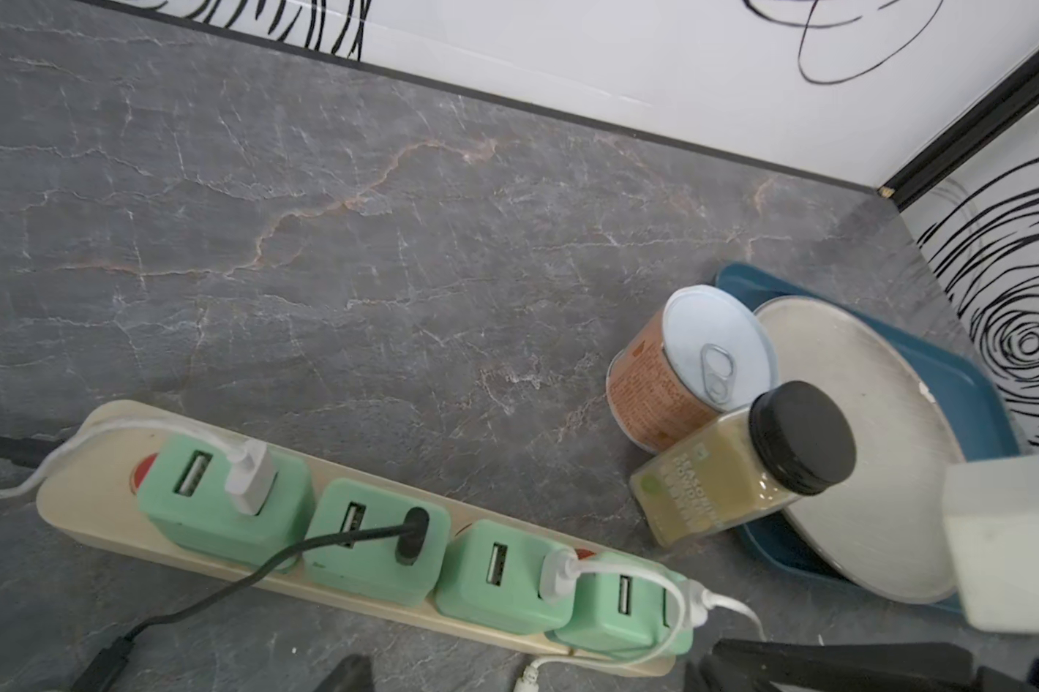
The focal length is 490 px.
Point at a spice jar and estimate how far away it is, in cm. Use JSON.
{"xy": [773, 450], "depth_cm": 19.3}
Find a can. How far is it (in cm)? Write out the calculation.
Location: (694, 368)
Edge pixels: (609, 403), (758, 322)
Apparent span = √((758 - 609)² + (403 - 322)²) = 170 px
True span ≈ 9.5 cm
Distance from the camera = focal length · true span / apparent span = 490 · 9.5 / 170 = 27.4 cm
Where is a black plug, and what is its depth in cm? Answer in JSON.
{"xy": [412, 542], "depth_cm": 14.5}
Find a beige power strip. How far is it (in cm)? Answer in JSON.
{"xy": [85, 493], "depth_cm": 16.7}
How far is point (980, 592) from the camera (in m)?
0.11
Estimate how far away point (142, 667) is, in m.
0.18
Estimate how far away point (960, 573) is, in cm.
11.1
